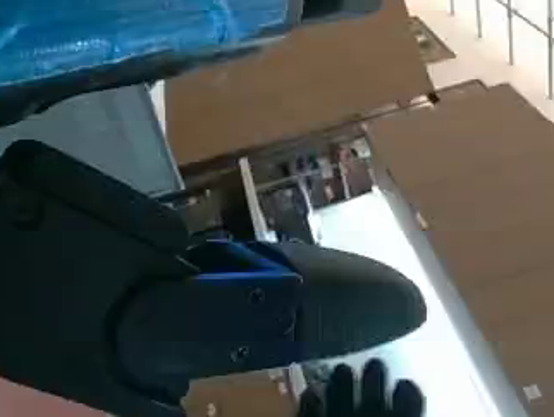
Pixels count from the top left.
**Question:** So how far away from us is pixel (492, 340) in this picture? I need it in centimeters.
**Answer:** Roughly 260.4 centimeters.

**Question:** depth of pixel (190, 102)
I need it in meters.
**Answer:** It's 4.059 meters away.

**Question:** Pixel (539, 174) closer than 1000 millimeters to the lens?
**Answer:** No

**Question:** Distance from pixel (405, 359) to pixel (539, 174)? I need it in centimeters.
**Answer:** Estimated: 112.6 centimeters.

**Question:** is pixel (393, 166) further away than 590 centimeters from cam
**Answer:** No

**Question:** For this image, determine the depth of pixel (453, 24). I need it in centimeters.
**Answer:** Its depth is about 513.5 centimeters.

